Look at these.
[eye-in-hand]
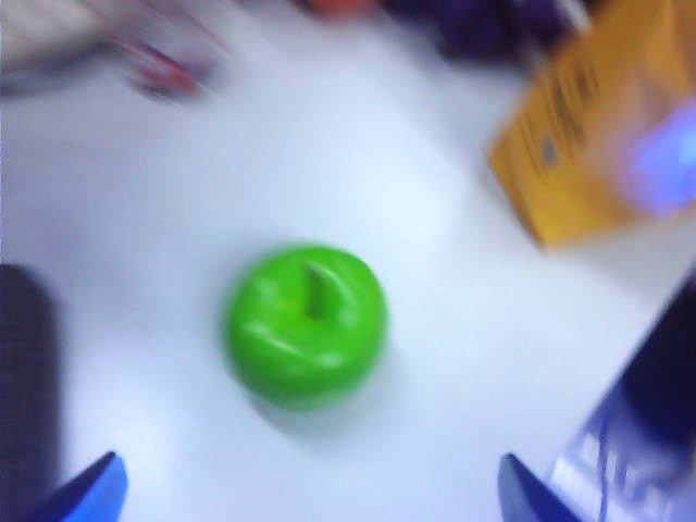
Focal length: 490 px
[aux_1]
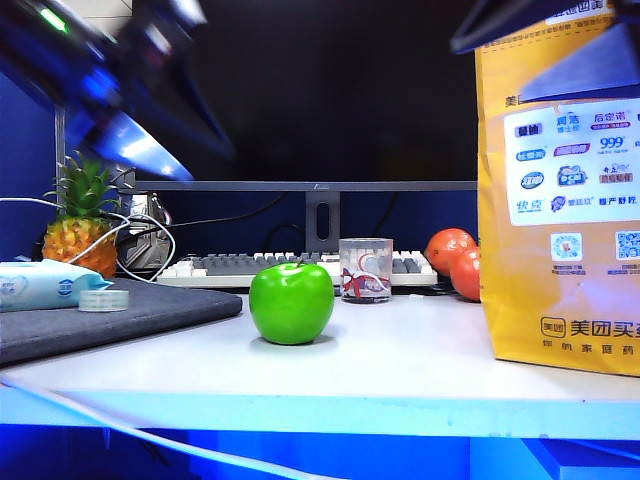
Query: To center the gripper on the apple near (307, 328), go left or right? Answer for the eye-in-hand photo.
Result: The apple near (307, 328)? left.
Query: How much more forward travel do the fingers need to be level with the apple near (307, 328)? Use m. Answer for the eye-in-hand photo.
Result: Something like 0.107 m.
